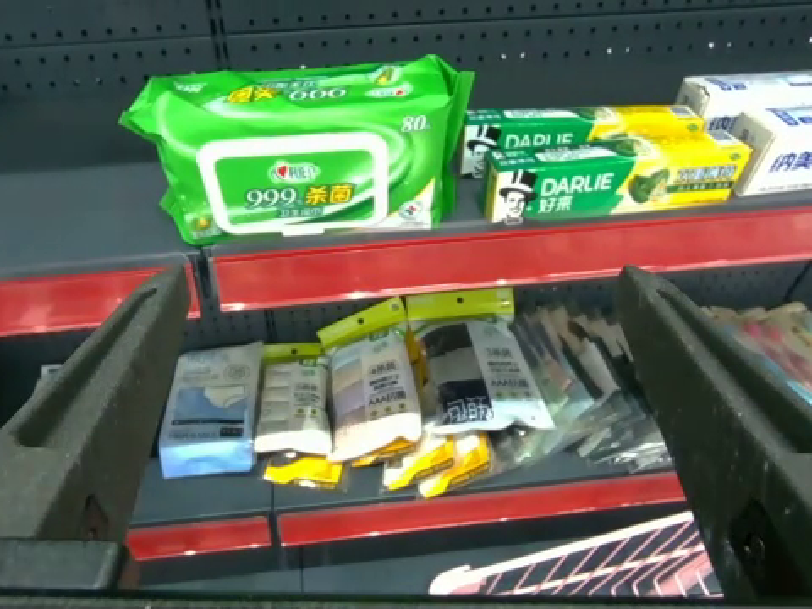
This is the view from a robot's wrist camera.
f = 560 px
Prompt: i wonder if the green wipes pack is wider than 4.6 cm
Reply YES or NO.
Response: YES

Prompt: What's your best estimate of how long the green wipes pack is?
Response: 19.9 cm

Prompt: So how far away from us is the red-edged shelf in this picture?
Response: 40.5 cm

